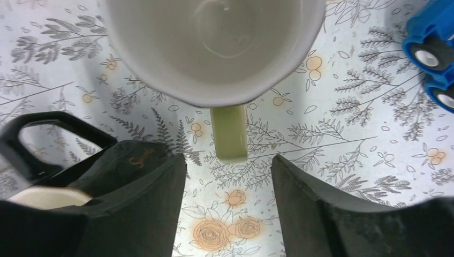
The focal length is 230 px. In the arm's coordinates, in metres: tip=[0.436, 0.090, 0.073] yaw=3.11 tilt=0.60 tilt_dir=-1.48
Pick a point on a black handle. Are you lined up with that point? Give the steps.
Black handle: at (35, 169)
Where the gripper would land if lowered straight down: (234, 130)
Offset right in the picture ≈ -0.102 m
Offset up in the picture ≈ 0.005 m (measured in the arm's xy plane; from this camera angle, the point appears below the landing spot)
Picture right, in the arm's axes = (cos(yaw), sin(yaw)) = (cos(3.11), sin(3.11)) = (-1.000, 0.032)
Picture up, in the arm's axes = (-sin(yaw), cos(yaw)) = (-0.032, -1.000)
Move = offset right · picture right + offset up · picture up = -0.102 · (-1.000, 0.032) + 0.005 · (-0.032, -1.000) = (0.102, -0.008) m
Goal = tip + move = (0.436, 0.090) + (0.102, -0.008) = (0.538, 0.082) m
Length of the move = √(0.102² + (-0.008)²) = 0.102 m
Lined up (within 0.02 m)? 0.102 ≥ 0.02, so no
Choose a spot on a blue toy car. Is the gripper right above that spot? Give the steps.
Blue toy car: at (428, 45)
Where the gripper would land if lowered straight down: (234, 130)
Offset right in the picture ≈ 0.126 m
Offset up in the picture ≈ 0.070 m
Picture right, in the arm's axes = (cos(yaw), sin(yaw)) = (cos(3.11), sin(3.11)) = (-1.000, 0.032)
Picture up, in the arm's axes = (-sin(yaw), cos(yaw)) = (-0.032, -1.000)
Move = offset right · picture right + offset up · picture up = 0.126 · (-1.000, 0.032) + 0.070 · (-0.032, -1.000) = (-0.128, -0.066) m
Goal = tip + move = (0.436, 0.090) + (-0.128, -0.066) = (0.308, 0.024) m
Length of the move = √((-0.128)² + (-0.066)²) = 0.144 m
Lined up (within 0.02 m)? 0.144 ≥ 0.02, so no
